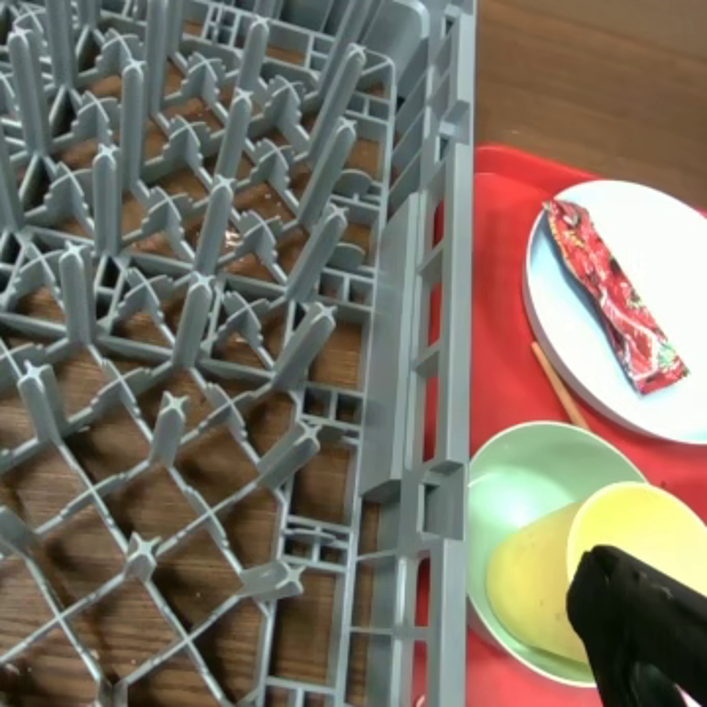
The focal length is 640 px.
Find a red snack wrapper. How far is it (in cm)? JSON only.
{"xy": [615, 295], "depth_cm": 39.7}
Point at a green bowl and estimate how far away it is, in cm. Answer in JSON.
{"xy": [495, 495], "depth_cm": 34.4}
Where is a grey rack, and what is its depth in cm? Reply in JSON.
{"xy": [132, 295], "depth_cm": 31.9}
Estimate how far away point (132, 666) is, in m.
0.277
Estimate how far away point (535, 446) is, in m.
0.328
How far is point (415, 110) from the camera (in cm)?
39.7
